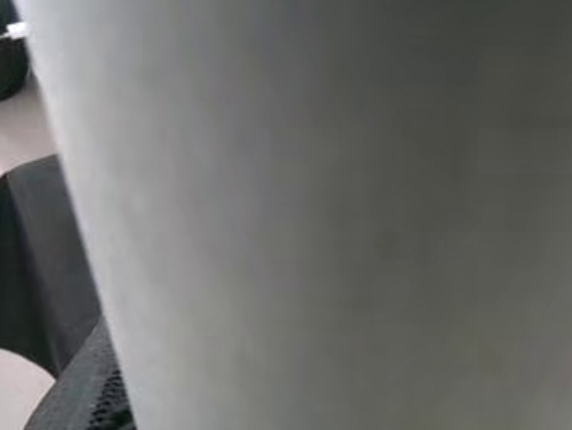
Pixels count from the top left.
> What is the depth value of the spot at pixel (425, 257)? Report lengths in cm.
4.6
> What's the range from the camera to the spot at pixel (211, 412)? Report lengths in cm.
5.8
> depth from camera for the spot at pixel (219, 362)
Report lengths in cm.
5.5
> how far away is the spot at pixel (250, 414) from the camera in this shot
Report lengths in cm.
5.6
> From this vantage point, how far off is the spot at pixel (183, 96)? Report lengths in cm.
4.4
